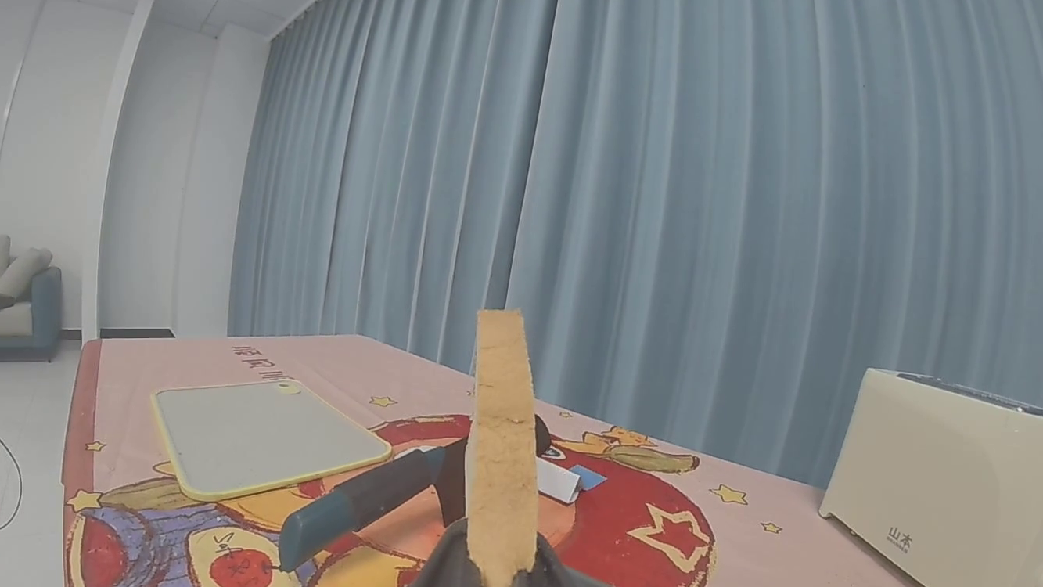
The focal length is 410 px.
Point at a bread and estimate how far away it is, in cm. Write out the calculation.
Pixel: (504, 437)
Edge pixels: (466, 478), (537, 478)
Span in the image = 537 - 466 = 71 px
Actual span ≈ 1.4 cm
Distance from the camera = focal length * actual span / span in the image = 410 * 1.4 / 71 = 8.1 cm
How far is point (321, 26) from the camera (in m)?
2.302
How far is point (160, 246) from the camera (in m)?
2.830
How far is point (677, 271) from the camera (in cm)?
94.8
